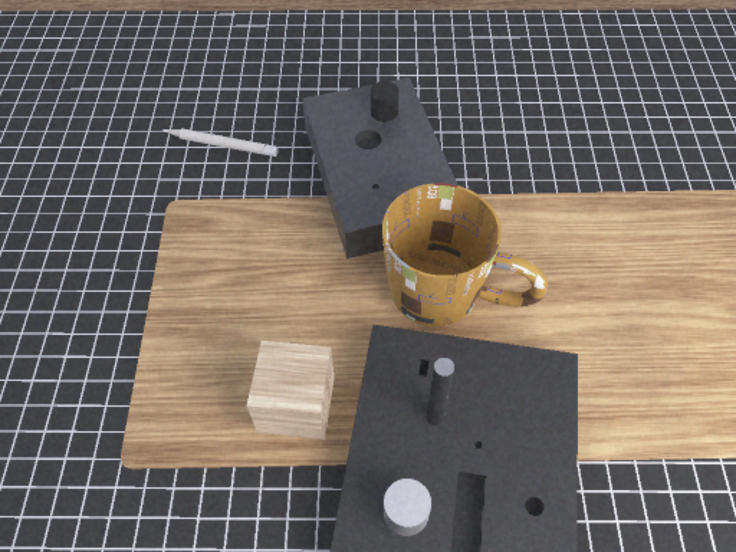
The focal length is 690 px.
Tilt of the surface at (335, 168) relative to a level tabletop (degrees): 0
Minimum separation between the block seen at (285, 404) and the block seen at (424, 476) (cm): 2
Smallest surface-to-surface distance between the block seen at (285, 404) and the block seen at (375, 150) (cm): 9
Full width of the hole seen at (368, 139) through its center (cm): 2
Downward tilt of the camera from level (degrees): 57
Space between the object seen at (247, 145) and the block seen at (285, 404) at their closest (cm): 19
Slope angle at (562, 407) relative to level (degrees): 0
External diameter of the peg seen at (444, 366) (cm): 1
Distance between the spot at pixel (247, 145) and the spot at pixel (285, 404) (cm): 25
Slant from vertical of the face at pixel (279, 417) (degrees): 0
